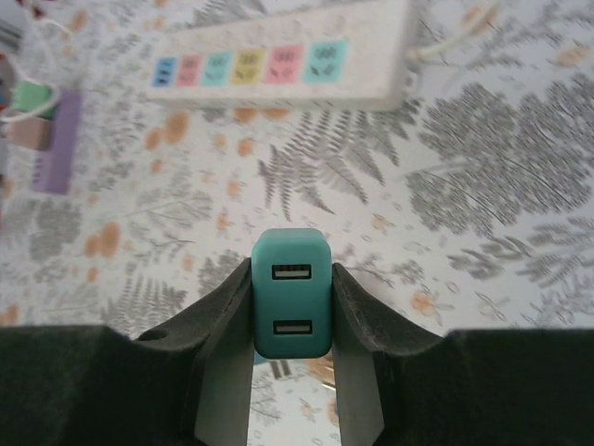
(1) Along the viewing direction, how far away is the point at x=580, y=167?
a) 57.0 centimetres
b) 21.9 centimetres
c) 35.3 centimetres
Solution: b
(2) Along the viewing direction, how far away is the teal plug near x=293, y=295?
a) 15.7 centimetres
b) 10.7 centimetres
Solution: b
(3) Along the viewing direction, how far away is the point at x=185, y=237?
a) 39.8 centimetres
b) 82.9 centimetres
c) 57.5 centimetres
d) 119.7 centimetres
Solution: a
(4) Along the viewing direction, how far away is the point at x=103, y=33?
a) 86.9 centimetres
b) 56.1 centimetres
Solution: b
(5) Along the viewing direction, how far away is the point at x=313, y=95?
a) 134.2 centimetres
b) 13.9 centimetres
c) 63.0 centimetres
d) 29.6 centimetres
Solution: d
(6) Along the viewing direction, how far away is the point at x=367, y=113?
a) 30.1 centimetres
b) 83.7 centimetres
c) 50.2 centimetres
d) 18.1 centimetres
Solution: a
